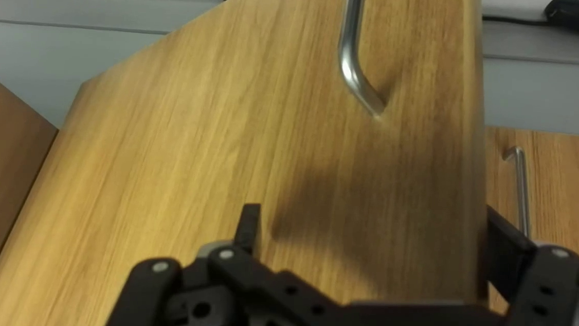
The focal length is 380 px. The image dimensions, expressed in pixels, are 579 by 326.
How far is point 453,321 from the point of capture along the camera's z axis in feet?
0.29

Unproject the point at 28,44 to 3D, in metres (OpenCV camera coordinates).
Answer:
(-0.715, -0.323, 1.035)

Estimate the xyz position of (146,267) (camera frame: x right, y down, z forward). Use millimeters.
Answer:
(-41, 30, 106)

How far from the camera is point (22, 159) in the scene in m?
0.41

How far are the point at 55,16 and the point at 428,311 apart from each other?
126.5 cm

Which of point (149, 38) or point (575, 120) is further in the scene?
point (149, 38)

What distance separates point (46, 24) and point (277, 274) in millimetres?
1237

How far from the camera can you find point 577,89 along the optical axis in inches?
32.17

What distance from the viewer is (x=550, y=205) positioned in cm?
35.4

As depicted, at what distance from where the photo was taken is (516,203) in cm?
35.6

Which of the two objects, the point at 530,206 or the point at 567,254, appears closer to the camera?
the point at 567,254

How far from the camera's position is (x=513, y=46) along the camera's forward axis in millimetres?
868

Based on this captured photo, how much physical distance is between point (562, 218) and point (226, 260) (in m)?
0.36

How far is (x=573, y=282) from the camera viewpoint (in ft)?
0.31

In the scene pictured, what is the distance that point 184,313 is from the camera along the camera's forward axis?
109mm

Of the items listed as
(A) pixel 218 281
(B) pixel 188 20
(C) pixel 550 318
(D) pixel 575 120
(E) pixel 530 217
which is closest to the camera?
(C) pixel 550 318

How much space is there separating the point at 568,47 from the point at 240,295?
1029 mm
